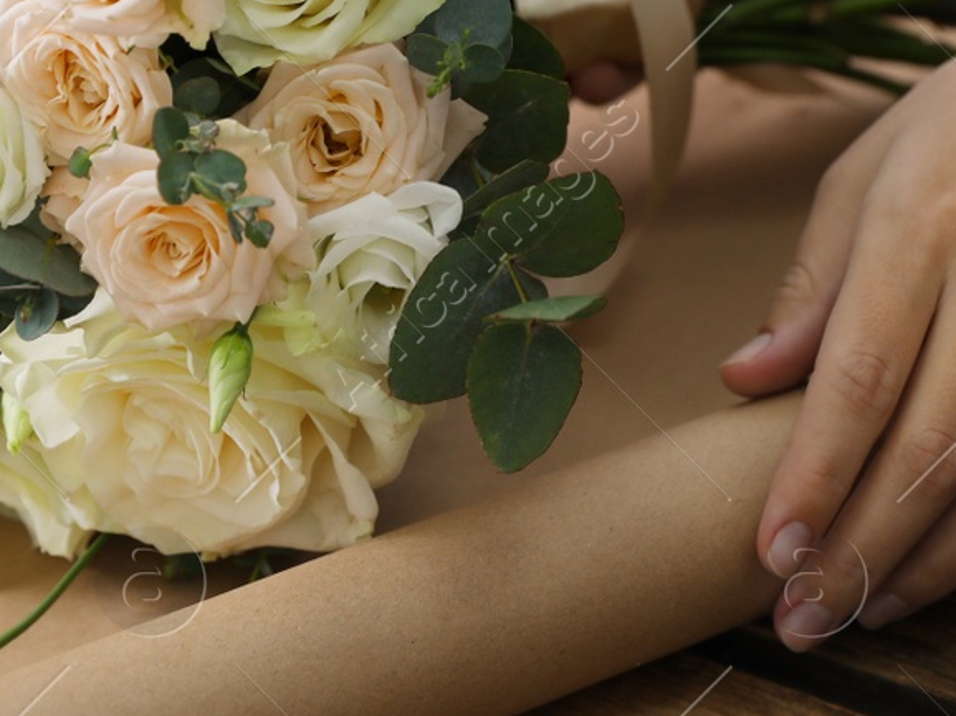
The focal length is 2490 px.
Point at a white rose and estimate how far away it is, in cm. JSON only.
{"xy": [176, 453], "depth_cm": 64.7}
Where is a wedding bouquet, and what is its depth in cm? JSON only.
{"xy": [167, 75], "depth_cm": 64.8}
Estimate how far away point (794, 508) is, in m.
0.67
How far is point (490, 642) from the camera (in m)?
0.64
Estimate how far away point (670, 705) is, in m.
0.67
